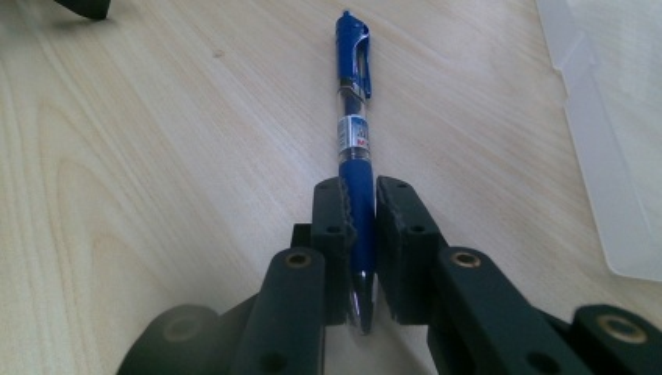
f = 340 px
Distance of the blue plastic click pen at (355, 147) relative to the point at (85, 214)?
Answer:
100 mm
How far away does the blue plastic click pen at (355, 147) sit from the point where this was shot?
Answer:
106 mm
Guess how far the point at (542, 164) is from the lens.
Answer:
124 mm
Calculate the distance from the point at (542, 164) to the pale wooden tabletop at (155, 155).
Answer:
149 mm
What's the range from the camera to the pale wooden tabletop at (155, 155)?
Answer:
135 mm
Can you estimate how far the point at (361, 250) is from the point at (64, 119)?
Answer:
146 mm
